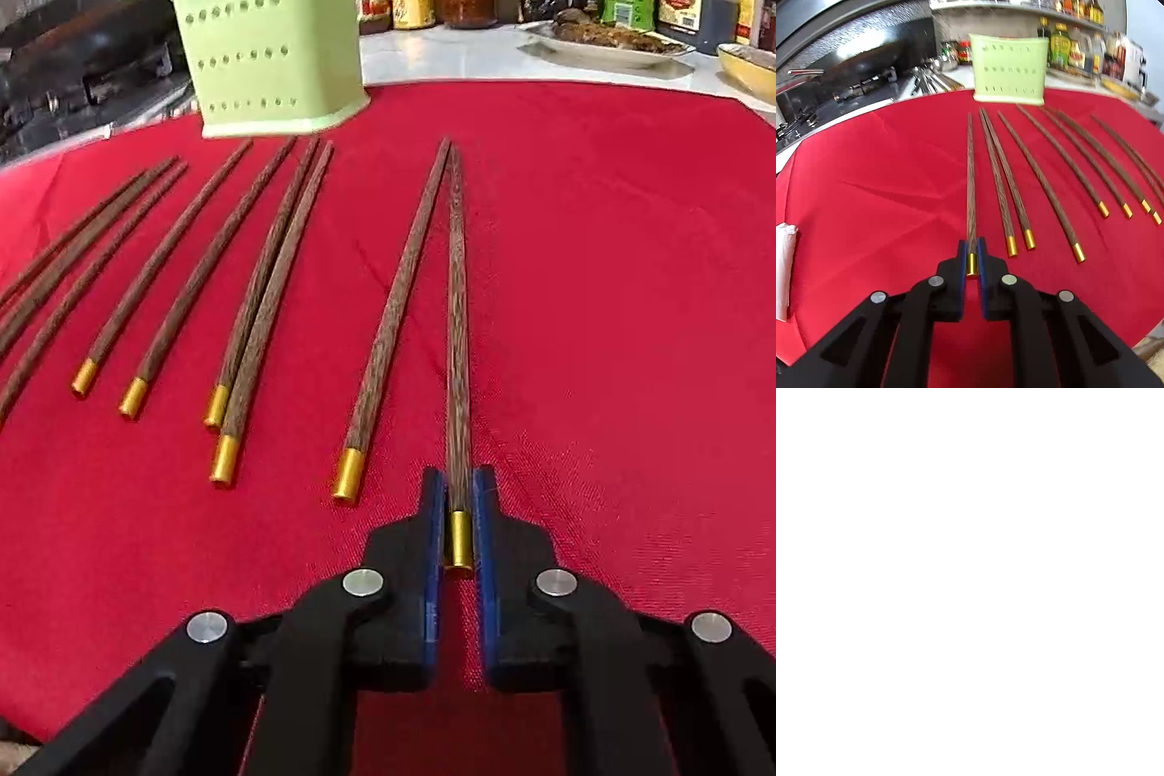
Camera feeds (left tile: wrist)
[INFO] farthest of the pale green perforated holder at (271, 56) and pixel (728, 588): pale green perforated holder at (271, 56)
[INFO] pixel (41, 363) distance to camera (metres): 0.203
[INFO] pixel (315, 19) or pixel (743, 264) in front: pixel (743, 264)
[INFO] viewer distance to pixel (123, 645) (metres): 0.116
[INFO] pixel (252, 211) distance from lens (metres): 0.262
[INFO] pixel (593, 158) z-depth (metres): 0.260
[INFO] true distance pixel (252, 211) to the pale green perforated holder at (271, 56) (metres): 0.150
